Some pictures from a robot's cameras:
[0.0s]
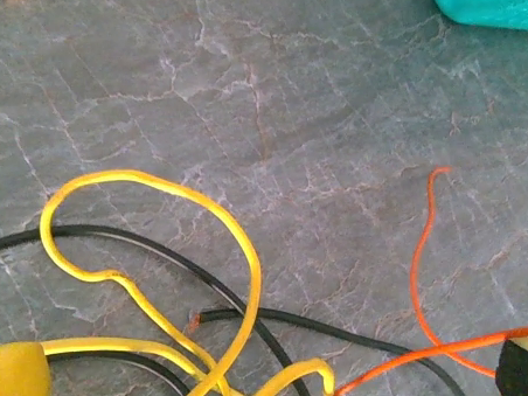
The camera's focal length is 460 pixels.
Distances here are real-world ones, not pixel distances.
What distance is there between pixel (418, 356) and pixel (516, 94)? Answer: Close to 6.3 inches.
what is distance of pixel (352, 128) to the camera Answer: Maybe 7.8 inches.
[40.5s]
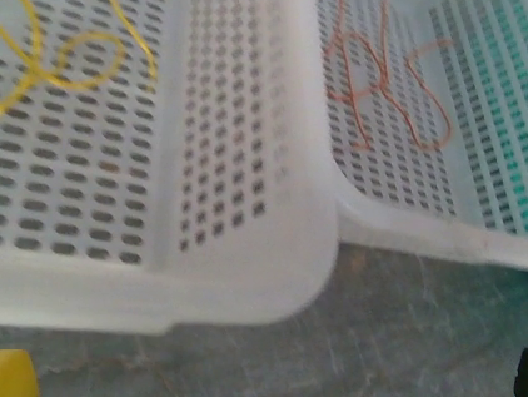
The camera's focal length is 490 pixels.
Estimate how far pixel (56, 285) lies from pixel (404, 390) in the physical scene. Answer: 9.8 inches
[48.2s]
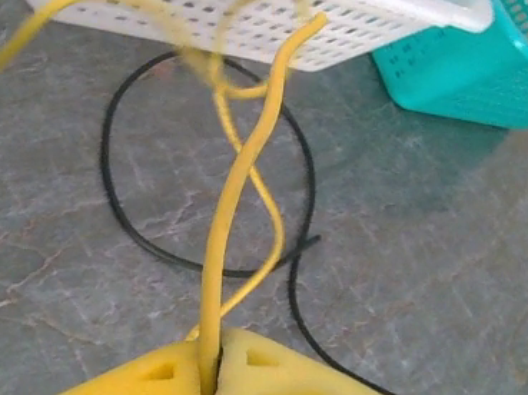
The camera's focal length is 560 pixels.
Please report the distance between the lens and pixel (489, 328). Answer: Roughly 14.7 inches.
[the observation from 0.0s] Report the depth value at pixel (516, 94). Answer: The depth is 10.0 inches.
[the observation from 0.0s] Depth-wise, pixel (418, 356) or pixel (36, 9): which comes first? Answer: Pixel (36, 9) is nearer the lens.
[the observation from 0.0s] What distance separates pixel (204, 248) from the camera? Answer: Its depth is about 6.2 inches.
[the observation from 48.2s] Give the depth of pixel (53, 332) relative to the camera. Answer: It's roughly 7.8 inches from the lens.
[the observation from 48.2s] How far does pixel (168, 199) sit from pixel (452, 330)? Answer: Close to 7.7 inches.
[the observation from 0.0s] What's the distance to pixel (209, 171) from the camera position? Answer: Depth: 6.5 inches.
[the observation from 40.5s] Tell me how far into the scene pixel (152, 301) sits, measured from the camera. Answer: 5.5 inches, roughly.
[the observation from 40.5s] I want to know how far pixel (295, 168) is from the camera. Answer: Somewhere near 7.6 inches.
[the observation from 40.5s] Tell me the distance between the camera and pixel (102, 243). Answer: Somewhere near 9.5 inches.
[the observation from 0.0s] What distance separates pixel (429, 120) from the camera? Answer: The depth is 8.6 inches.
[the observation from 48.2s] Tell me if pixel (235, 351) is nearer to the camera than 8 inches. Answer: yes
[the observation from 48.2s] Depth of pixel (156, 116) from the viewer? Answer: Close to 10.6 inches.
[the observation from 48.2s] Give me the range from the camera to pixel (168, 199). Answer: Pixel (168, 199) sits about 10.0 inches away.
